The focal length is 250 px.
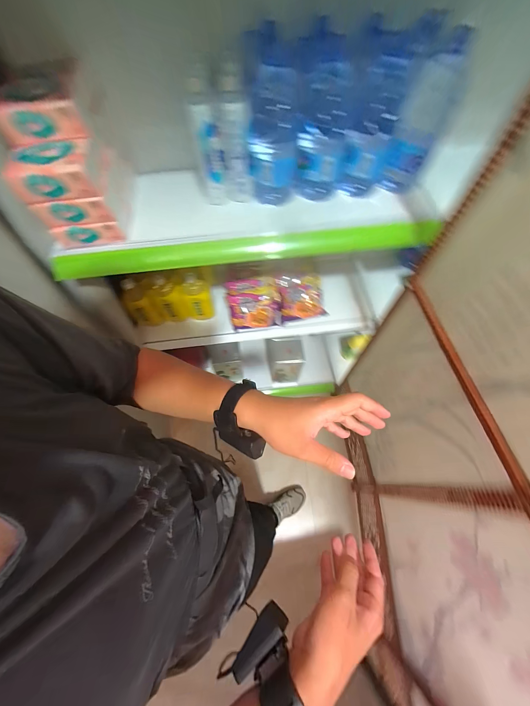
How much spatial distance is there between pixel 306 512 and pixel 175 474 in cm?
125.4

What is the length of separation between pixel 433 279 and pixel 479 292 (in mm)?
100

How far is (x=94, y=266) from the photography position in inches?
22.43

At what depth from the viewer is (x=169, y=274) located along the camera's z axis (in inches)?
32.32

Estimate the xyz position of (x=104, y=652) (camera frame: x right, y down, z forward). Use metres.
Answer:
(-0.115, 0.215, 0.180)

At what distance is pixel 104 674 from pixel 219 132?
75.9 centimetres

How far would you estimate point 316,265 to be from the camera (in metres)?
1.023

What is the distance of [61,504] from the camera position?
19.7 cm

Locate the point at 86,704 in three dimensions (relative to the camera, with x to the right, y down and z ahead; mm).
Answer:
(-113, 224, 160)

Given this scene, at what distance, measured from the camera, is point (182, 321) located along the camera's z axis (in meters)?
0.942

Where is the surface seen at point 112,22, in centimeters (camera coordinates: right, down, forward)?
(-31.0, -67.4, 51.0)

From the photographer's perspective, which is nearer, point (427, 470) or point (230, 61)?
point (230, 61)

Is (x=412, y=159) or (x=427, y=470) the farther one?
(x=427, y=470)

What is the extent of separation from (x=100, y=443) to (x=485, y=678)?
2.932 feet

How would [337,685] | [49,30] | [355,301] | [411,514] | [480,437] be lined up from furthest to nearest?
[355,301]
[411,514]
[49,30]
[480,437]
[337,685]

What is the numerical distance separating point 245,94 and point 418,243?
0.469 m

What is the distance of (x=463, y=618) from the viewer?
57.7cm

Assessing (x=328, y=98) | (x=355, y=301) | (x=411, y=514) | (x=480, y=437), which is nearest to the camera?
(x=328, y=98)

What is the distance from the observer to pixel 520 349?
415mm

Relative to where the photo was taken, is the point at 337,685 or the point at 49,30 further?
the point at 49,30

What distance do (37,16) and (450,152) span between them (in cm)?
110.4

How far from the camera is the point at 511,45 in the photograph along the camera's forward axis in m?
0.498

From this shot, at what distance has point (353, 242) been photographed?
0.602m
